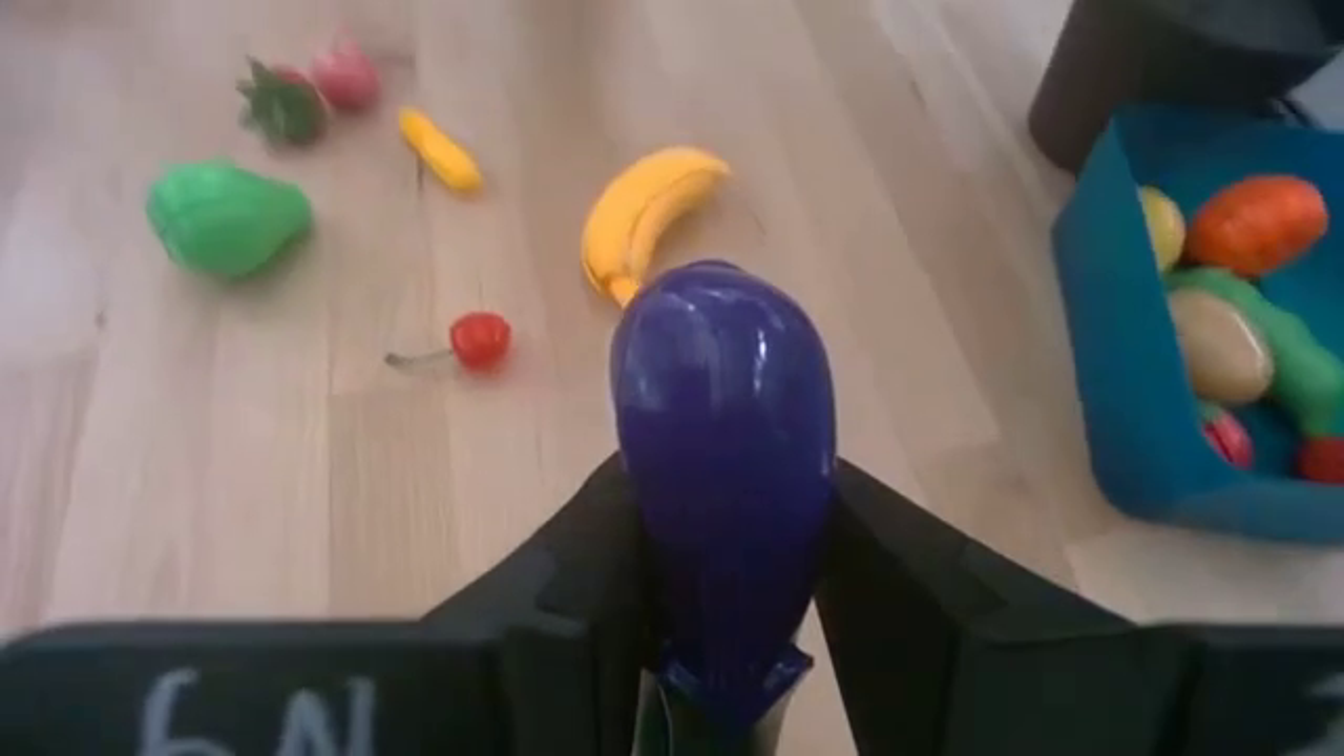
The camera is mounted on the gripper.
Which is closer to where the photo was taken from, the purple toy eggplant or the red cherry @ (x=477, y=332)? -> The purple toy eggplant.
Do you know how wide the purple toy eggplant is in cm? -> 2.3 cm.
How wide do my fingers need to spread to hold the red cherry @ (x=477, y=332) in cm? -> 2.4 cm.
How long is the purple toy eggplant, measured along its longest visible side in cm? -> 5.7 cm.
